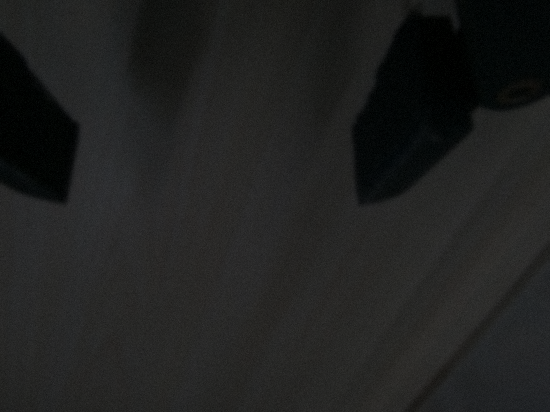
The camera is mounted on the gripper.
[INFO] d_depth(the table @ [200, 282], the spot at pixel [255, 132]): 2.9 cm.
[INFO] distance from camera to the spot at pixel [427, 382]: 17.2 cm.
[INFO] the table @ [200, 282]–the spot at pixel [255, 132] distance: 6.8 cm.
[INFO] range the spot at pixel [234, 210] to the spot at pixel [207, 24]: 6.2 cm.
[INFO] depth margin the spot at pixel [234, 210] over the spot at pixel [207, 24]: 2.8 cm.
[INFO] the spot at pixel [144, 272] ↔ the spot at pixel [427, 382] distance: 13.4 cm.
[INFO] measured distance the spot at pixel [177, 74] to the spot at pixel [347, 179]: 6.6 cm.
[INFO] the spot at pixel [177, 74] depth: 11.6 cm.
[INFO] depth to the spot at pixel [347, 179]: 13.0 cm.
